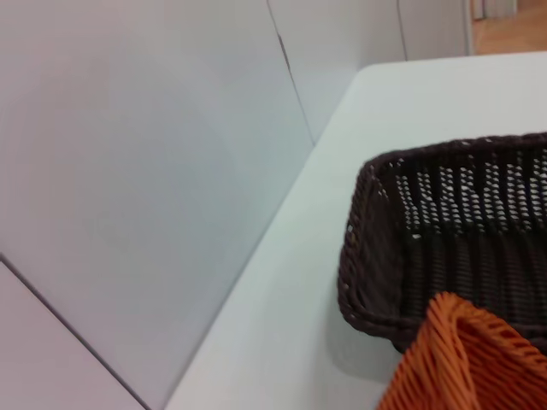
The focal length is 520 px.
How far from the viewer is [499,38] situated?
1984 mm

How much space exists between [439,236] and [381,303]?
116 mm

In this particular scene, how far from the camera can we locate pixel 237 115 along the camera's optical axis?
56.4 centimetres

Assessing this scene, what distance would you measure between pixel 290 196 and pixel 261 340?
0.216 m

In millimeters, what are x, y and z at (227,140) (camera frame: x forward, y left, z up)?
(554, 43, 71)

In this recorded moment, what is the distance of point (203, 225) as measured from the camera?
53.0 centimetres

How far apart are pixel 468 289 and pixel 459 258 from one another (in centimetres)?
3.8

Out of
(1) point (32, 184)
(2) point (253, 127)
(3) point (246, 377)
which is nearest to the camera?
(1) point (32, 184)

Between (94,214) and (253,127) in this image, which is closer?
(94,214)

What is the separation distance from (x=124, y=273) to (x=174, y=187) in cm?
9.4

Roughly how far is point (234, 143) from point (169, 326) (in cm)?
20.4

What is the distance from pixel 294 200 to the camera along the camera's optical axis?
2.174ft

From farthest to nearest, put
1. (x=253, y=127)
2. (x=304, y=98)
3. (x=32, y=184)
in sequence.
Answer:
(x=304, y=98) → (x=253, y=127) → (x=32, y=184)

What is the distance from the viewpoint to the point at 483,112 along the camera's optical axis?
2.212 feet

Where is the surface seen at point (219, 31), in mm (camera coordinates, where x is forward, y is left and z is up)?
(523, 48, 176)

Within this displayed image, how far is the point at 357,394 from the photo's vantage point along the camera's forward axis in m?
0.442

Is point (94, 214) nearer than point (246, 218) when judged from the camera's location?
Yes

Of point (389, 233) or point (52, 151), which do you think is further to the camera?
point (389, 233)

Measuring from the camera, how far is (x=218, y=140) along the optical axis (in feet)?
1.766

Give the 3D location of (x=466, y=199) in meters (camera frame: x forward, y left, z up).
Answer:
(0.520, -0.197, 0.008)

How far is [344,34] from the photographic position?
0.780 m

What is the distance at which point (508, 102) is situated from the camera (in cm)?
67.2

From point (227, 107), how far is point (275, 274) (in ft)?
0.621
